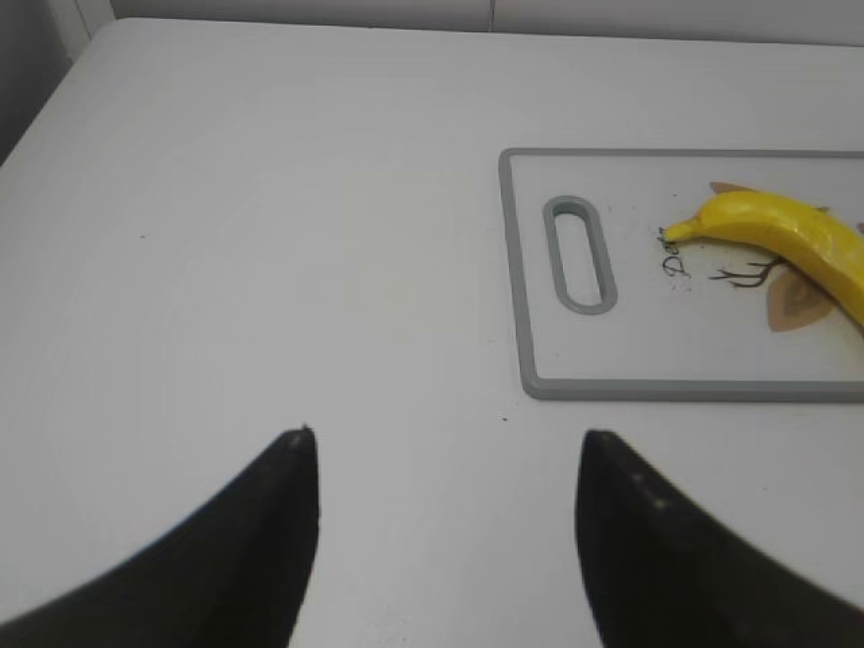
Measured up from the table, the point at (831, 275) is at 2.5 cm.
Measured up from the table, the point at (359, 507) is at 0.0 cm.
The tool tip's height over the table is 22.2 cm.
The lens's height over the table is 33.5 cm.
